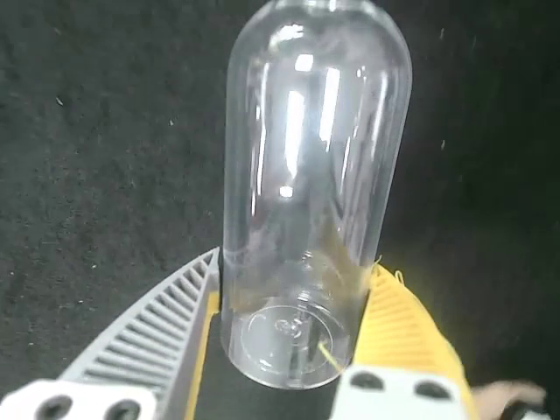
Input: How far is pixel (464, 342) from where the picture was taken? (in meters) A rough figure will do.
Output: 0.18
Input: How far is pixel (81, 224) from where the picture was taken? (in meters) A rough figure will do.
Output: 0.19
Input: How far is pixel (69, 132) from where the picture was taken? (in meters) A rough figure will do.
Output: 0.17
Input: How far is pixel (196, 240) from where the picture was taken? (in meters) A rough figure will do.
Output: 0.18
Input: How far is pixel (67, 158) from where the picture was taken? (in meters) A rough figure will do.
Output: 0.18
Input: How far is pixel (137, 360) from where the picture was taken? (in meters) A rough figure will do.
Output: 0.09
